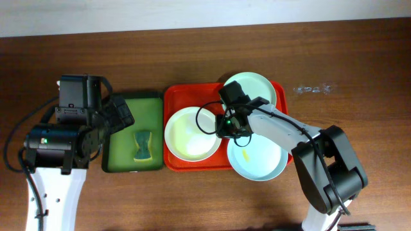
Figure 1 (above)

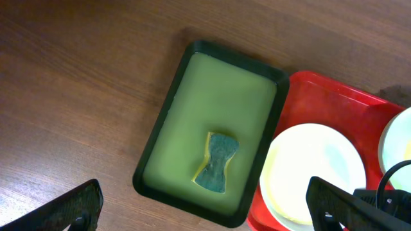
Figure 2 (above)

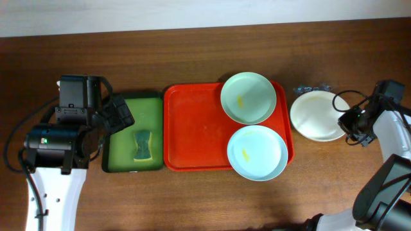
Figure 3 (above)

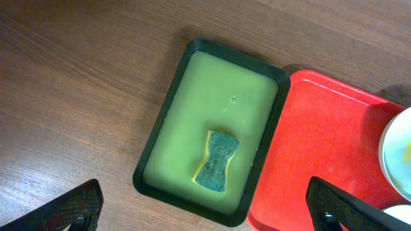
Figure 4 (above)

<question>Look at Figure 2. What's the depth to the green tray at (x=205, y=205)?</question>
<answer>35.0 centimeters.</answer>
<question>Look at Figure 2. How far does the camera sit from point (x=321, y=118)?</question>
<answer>39.0 centimeters.</answer>
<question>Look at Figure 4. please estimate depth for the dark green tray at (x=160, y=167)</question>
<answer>35.3 centimeters.</answer>
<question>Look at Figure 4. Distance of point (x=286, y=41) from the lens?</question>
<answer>40.7 centimeters.</answer>
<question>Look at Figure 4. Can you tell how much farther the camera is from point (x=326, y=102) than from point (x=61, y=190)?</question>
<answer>5.1 centimeters.</answer>
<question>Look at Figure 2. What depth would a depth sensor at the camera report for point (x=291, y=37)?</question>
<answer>41.1 centimeters.</answer>
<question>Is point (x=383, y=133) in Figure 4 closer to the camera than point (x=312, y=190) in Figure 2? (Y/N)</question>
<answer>N.</answer>
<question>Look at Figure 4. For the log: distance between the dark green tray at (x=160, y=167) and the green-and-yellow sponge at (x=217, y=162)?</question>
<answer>9.7 centimeters.</answer>
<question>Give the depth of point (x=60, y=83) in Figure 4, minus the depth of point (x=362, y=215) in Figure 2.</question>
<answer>30.3 centimeters.</answer>
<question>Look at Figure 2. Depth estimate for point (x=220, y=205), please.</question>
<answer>35.1 centimeters.</answer>
